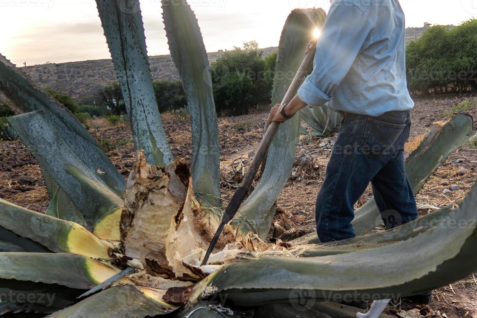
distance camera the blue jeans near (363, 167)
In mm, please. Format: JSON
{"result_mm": 2546}
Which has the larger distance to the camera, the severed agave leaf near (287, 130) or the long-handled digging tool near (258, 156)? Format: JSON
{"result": "severed agave leaf"}
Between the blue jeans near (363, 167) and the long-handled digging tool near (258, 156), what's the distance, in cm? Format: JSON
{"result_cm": 56.2}
